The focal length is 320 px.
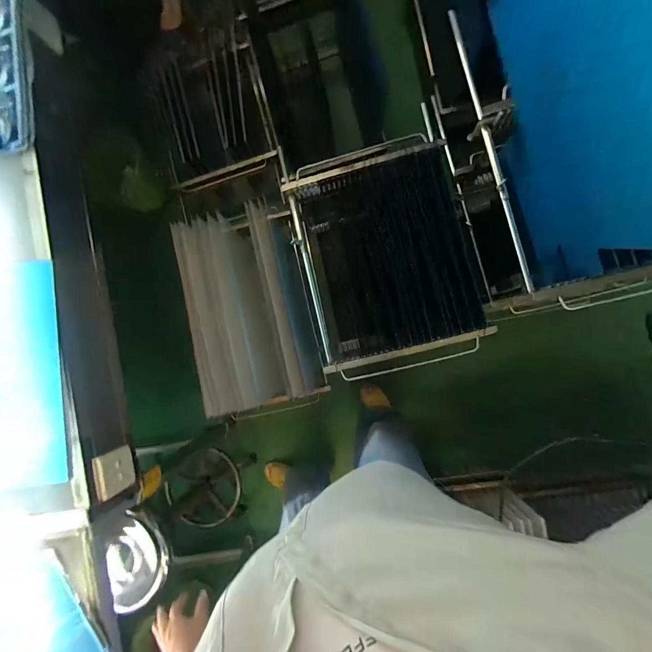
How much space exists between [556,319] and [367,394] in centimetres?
76.9

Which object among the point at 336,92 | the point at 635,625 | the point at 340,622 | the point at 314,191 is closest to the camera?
the point at 635,625

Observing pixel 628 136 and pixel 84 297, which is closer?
pixel 628 136

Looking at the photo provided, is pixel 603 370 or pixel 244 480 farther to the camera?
pixel 244 480

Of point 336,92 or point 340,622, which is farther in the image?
point 336,92

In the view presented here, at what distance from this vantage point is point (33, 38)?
0.724 meters

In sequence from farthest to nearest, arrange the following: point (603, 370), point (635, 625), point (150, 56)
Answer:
point (150, 56) → point (603, 370) → point (635, 625)

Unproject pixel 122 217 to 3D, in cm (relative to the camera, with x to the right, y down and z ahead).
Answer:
(-56.9, -30.2, 90.3)

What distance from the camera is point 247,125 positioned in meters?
1.150

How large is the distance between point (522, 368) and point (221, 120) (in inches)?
47.86

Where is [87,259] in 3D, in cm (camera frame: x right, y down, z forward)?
(-54.9, -15.2, 74.3)

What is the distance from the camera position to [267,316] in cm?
95.2

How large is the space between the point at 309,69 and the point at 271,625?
1609 mm

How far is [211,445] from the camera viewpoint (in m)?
1.222

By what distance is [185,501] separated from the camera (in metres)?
1.158

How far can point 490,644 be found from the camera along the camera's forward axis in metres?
0.180

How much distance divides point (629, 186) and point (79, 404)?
106.3 cm

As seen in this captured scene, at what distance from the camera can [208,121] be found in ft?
3.651

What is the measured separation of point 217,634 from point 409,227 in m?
0.831

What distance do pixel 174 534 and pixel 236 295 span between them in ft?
2.854

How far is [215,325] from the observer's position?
94.7cm

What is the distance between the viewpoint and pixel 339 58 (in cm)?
125.0

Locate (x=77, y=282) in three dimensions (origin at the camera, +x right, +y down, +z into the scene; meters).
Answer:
(-0.531, -0.093, 0.691)
